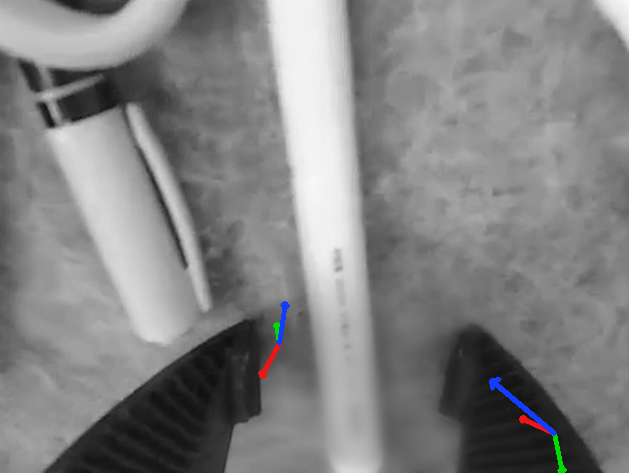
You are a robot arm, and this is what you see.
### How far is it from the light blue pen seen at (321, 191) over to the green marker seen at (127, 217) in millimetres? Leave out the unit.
32

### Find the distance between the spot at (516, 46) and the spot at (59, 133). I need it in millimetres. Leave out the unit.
72

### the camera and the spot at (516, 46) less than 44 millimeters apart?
No

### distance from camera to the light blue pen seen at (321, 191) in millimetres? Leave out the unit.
101

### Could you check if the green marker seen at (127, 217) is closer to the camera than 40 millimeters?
No

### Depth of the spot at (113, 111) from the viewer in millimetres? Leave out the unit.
98

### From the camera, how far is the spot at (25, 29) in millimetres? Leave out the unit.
82

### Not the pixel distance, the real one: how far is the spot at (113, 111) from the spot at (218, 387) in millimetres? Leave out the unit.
49

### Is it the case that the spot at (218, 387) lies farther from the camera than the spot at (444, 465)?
No

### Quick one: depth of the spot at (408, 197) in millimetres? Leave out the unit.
110

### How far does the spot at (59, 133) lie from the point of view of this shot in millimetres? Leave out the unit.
96

